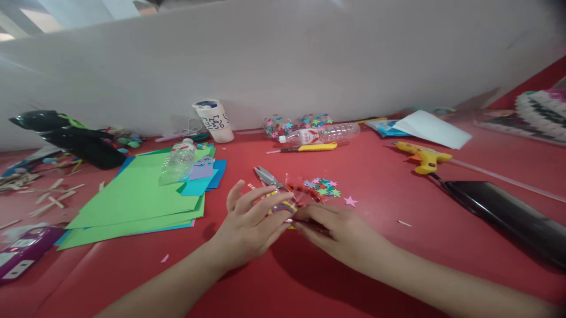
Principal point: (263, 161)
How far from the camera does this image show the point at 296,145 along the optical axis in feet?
1.525

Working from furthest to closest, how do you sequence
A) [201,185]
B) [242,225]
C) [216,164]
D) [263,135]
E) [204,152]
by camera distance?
[263,135] > [204,152] > [216,164] > [201,185] > [242,225]

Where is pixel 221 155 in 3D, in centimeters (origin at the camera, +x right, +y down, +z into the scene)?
(-13.7, -2.7, 46.2)

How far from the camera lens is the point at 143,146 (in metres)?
0.574

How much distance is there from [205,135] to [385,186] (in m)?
0.605

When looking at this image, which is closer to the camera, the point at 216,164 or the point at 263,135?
the point at 216,164

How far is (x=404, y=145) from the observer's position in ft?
1.204

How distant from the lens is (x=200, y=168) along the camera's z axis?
407 mm

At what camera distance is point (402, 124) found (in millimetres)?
434

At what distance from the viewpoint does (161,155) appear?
50.0cm

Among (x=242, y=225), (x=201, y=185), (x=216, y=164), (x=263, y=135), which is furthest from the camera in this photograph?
(x=263, y=135)

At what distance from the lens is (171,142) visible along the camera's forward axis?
0.581 metres

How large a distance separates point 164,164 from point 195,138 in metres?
0.229

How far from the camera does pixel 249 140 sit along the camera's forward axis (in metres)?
0.527

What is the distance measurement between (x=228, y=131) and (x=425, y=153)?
55.5cm

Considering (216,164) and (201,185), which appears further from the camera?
(216,164)

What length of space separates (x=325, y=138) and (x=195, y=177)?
0.425m

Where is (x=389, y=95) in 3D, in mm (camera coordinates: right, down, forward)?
(1443, -986, 1590)

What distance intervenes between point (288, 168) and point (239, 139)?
0.889 feet

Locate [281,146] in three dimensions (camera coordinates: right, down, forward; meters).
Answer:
(0.062, -0.067, 0.465)

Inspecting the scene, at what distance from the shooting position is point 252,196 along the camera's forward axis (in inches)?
6.89

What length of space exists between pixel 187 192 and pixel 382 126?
0.653m
